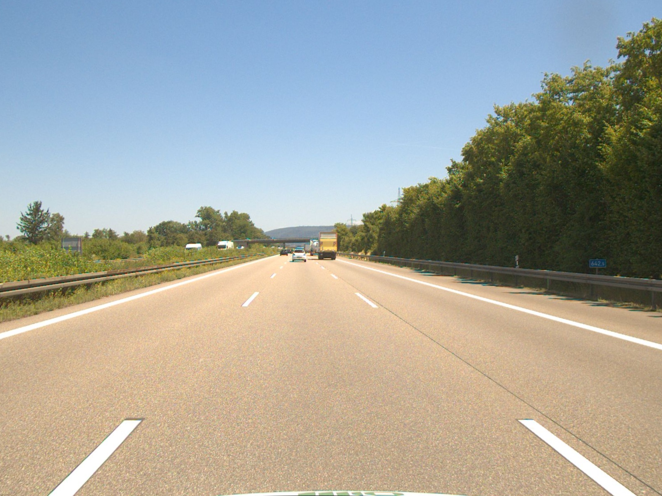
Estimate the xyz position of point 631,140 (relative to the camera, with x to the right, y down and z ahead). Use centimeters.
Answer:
(1119, -383, 2513)

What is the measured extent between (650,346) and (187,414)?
816cm

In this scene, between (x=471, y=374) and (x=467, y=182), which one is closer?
(x=471, y=374)

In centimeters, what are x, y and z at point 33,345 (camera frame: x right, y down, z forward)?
(-468, 146, 1040)

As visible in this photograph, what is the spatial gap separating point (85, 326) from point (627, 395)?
9953 mm

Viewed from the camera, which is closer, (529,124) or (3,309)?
(3,309)

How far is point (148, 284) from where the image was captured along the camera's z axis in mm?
26414

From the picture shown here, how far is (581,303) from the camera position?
19.6 m

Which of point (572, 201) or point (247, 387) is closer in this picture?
point (247, 387)

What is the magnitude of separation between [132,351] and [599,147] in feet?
70.8

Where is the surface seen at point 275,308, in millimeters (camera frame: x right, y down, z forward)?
(-1434, 1501, 17258)

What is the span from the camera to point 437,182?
6696 centimetres

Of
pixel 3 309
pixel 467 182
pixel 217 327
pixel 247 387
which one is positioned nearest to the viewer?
pixel 247 387

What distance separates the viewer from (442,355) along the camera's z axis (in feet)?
32.2

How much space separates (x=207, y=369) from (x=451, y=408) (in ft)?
10.8

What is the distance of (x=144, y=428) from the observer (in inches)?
222

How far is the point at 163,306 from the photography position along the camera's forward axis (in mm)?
17557

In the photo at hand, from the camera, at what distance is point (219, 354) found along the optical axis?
973 centimetres

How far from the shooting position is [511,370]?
869 cm

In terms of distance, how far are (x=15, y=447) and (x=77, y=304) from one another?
44.6 ft

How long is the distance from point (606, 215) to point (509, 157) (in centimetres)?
1339

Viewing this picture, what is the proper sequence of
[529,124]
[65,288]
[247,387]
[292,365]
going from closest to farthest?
[247,387]
[292,365]
[65,288]
[529,124]

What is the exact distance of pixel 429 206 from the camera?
60.5m
